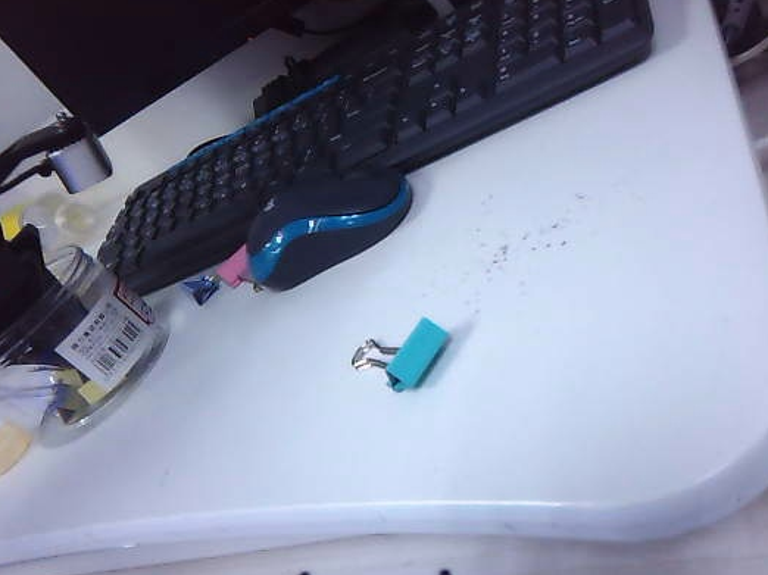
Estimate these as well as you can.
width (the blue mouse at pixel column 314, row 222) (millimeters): 50
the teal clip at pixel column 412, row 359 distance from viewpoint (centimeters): 24.2
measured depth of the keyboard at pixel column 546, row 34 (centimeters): 35.4
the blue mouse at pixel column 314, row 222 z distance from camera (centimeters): 33.8
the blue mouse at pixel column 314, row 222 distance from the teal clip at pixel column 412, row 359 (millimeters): 127
